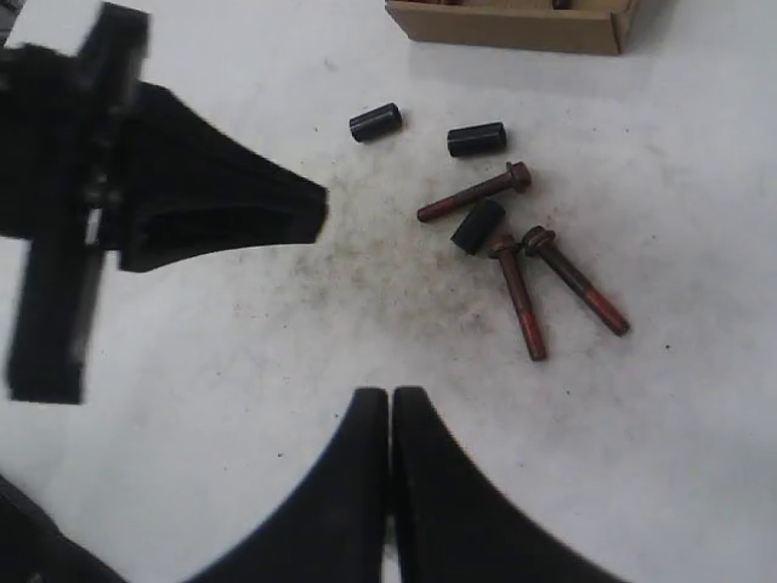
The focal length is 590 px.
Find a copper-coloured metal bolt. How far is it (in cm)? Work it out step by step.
Location: (538, 242)
Edges: (528, 232), (628, 322)
Apparent span = √((628 - 528)² + (322 - 232)²) = 135 px
True span ≈ 7.1 cm
Depth = focal length · true span / apparent span = 590 · 7.1 / 135 = 31.0 cm
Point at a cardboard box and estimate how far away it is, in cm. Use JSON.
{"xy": [597, 27], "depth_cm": 33.9}
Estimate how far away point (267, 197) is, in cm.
22.2
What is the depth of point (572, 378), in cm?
32.3
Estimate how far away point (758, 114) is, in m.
0.319
